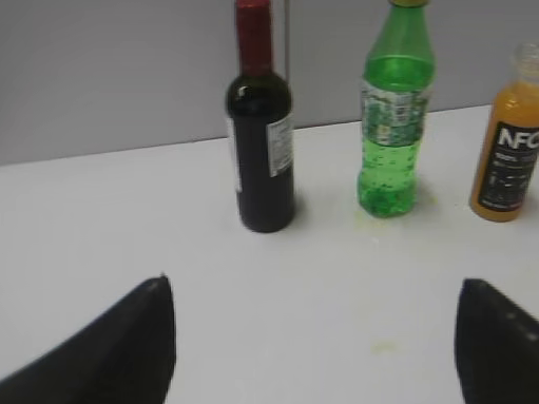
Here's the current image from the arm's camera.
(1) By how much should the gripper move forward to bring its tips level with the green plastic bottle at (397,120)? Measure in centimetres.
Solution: 35.9 centimetres
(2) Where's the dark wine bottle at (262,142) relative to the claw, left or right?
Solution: left
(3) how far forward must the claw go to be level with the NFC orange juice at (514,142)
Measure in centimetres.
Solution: 35.8 centimetres
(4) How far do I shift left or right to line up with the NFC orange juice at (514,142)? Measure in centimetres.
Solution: 18.7 centimetres right
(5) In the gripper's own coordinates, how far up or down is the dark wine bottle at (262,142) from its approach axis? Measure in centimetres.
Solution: 5.7 centimetres down
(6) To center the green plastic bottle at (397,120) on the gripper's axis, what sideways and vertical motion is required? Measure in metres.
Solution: 0.079 metres right, then 0.042 metres down
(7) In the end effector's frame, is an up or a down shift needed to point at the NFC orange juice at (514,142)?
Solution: down
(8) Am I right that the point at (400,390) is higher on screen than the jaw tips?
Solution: no
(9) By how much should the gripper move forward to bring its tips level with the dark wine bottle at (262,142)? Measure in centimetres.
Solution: 33.8 centimetres
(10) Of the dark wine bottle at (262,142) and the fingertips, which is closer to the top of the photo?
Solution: the dark wine bottle at (262,142)
